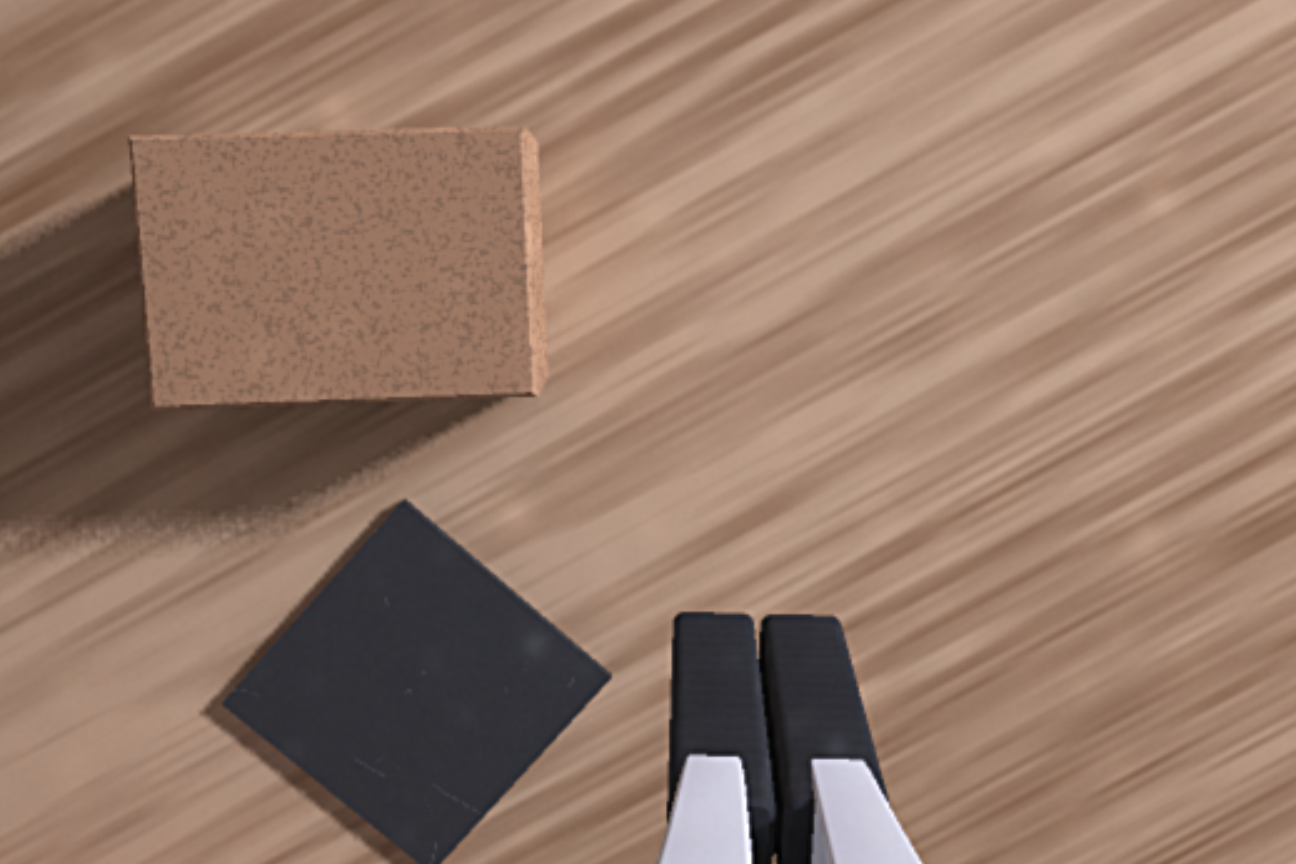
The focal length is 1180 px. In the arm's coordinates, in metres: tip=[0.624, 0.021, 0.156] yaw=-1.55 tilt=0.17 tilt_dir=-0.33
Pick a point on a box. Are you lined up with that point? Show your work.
Box: pixel (340, 265)
Where the gripper would land: (694, 479)
Offset right in the picture ~ -0.059 m
Offset up in the picture ~ 0.039 m
Picture right, in the arm's axes = (cos(yaw), sin(yaw)) = (cos(-1.55), sin(-1.55)) = (0.021, -1.000)
Picture up, in the arm's axes = (-sin(yaw), cos(yaw)) = (1.000, 0.021)
Move = offset right * picture right + offset up * picture up = -0.059 * (0.021, -1.000) + 0.039 * (1.000, 0.021) = (0.038, 0.060) m
New position = tip + move = (0.624, 0.021) + (0.038, 0.060) = (0.662, 0.081) m
Length of the move = sqrt(0.038**2 + 0.060**2) = 0.071 m
Lined up (within 0.02 m)? 0.071 >= 0.02, so no
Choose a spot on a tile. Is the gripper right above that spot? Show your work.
Tile: pixel (418, 687)
Where the gripper would land: (694, 479)
Offset right in the picture ~ -0.052 m
Offset up in the picture ~ -0.040 m
Picture right, in the arm's axes = (cos(yaw), sin(yaw)) = (cos(-1.55), sin(-1.55)) = (0.021, -1.000)
Picture up, in the arm's axes = (-sin(yaw), cos(yaw)) = (1.000, 0.021)
Move = offset right * picture right + offset up * picture up = -0.052 * (0.021, -1.000) + (-0.040) * (1.000, 0.021) = (-0.041, 0.051) m
New position = tip + move = (0.624, 0.021) + (-0.041, 0.051) = (0.583, 0.072) m
Length of the move = sqrt((-0.041)**2 + 0.051**2) = 0.065 m
Lined up (within 0.02 m)? 0.065 >= 0.02, so no
